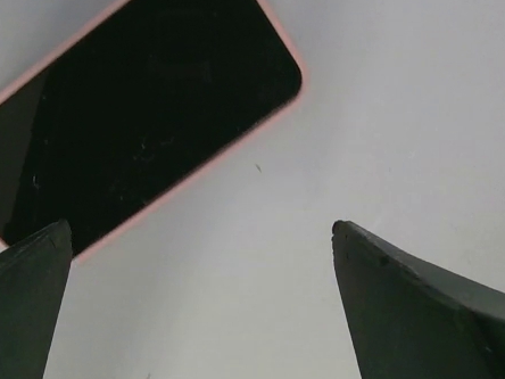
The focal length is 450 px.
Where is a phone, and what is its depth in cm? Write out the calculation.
Location: (188, 63)
Edges: (68, 41), (177, 185)
Span in pixels = √((177 − 68)² + (185 − 41)²) = 181 px
True span ≈ 8.1 cm
Distance = focal length × true span / span in pixels = 450 × 8.1 / 181 = 20.1 cm
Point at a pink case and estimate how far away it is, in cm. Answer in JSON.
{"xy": [24, 79], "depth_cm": 19.5}
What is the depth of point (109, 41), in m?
0.192
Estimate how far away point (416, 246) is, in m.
0.236
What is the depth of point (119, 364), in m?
0.247
